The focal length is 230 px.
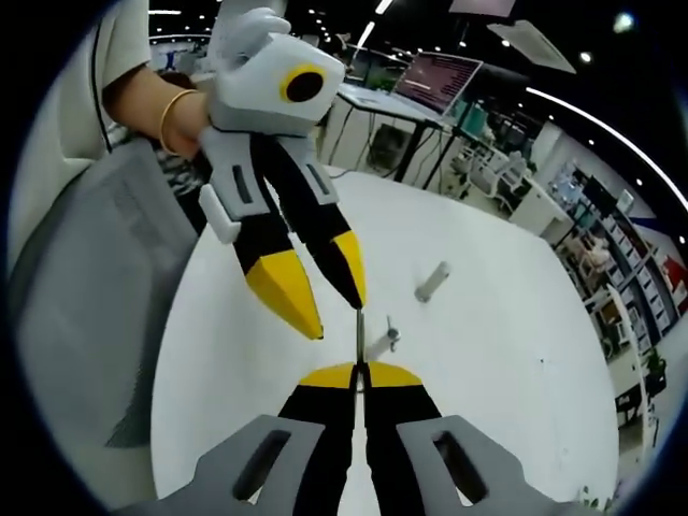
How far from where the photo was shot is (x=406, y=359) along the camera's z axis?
24.2 centimetres

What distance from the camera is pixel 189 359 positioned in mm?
165

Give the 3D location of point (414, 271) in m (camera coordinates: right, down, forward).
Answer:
(0.092, 0.013, 0.346)

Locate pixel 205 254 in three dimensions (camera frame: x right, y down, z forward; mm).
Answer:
(-192, -11, 249)

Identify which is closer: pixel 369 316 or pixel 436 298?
pixel 369 316

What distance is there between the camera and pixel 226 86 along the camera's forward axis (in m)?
0.076

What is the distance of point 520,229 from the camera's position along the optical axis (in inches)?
27.18

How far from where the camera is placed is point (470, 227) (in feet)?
1.706

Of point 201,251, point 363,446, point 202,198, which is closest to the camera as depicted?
point 202,198

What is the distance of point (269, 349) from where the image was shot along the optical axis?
0.673 ft

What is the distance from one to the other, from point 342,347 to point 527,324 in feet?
1.255

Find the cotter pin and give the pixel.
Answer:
(357, 334)

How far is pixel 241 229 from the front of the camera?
0.094 m

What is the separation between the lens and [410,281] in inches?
12.94

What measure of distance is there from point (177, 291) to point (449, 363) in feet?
1.124

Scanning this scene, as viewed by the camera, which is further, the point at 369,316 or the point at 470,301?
the point at 470,301

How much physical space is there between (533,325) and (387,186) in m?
0.458

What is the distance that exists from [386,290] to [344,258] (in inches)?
7.16
